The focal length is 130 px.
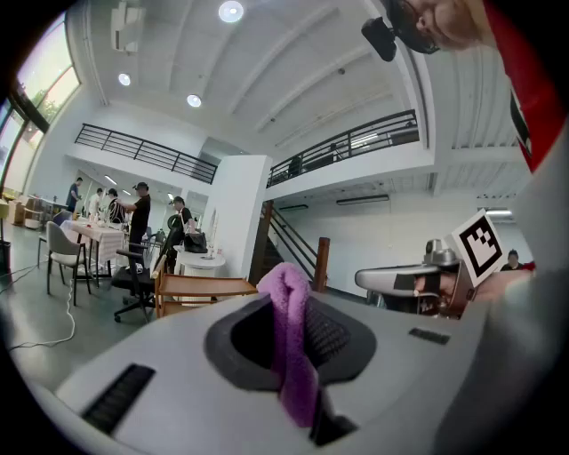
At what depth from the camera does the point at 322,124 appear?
4255 mm

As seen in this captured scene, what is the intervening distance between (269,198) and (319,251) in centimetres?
217.1

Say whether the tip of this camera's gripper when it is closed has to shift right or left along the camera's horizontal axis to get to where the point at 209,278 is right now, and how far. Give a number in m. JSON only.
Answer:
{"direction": "left", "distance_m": 0.558}

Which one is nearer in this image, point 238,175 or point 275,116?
point 238,175

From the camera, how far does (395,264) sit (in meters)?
2.18

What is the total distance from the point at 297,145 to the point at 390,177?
458.3 centimetres

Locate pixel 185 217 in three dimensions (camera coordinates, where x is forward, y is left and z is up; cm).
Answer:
(193.3, 165.1, 16.3)

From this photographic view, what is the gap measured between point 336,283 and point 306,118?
5.55 meters

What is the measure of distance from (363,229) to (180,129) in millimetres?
6642

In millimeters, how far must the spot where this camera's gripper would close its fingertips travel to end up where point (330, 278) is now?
3490

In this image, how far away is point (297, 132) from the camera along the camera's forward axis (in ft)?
15.82

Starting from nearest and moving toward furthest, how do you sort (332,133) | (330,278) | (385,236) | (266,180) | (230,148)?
(266,180)
(385,236)
(330,278)
(332,133)
(230,148)

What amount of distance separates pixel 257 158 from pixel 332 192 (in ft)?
6.88

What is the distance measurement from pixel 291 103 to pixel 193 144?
12.279 ft

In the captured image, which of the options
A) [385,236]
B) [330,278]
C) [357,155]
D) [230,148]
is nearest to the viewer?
[357,155]

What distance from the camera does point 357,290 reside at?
8.541 feet

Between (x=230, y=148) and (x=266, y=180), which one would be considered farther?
(x=230, y=148)

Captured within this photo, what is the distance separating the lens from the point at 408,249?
6.699 feet

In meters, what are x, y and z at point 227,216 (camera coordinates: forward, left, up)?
(1.901, 0.854, 0.159)

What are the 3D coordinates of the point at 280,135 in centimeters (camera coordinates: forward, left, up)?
(517.3, 17.4, 400.3)

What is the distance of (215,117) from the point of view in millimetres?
4027

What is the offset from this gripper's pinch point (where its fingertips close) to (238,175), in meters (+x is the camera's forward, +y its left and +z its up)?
(1.859, 0.728, 0.867)

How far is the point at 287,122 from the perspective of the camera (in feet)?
14.46

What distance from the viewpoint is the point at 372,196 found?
2233 millimetres

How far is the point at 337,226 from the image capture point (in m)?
3.33

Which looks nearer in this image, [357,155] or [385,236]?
[357,155]

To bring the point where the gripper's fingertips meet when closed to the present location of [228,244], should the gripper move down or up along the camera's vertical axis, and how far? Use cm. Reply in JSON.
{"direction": "down", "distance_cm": 17.4}
